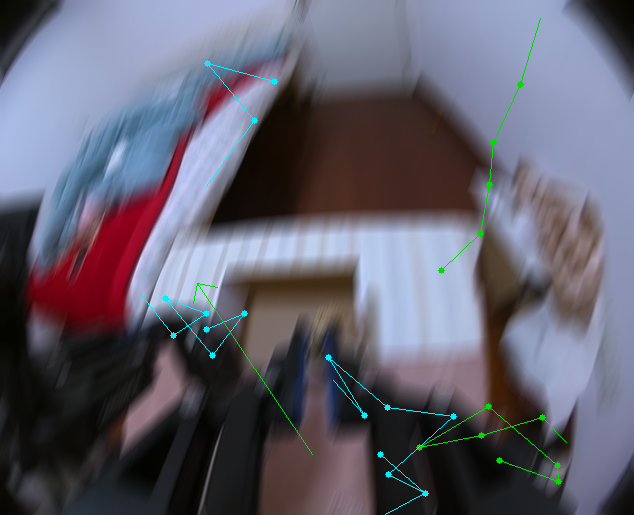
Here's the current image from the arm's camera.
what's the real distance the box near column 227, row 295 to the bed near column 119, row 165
71.4 cm
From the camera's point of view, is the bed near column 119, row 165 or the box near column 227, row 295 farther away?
the bed
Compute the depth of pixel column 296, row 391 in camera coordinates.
7.3 cm
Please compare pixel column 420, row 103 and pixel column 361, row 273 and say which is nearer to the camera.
pixel column 361, row 273
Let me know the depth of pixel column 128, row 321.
38.7 cm
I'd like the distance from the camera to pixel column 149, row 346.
12.3 cm
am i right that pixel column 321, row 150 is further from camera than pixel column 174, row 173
yes
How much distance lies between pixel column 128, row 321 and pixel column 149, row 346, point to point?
38.9 cm
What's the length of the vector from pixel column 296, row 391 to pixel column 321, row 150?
145.0 cm
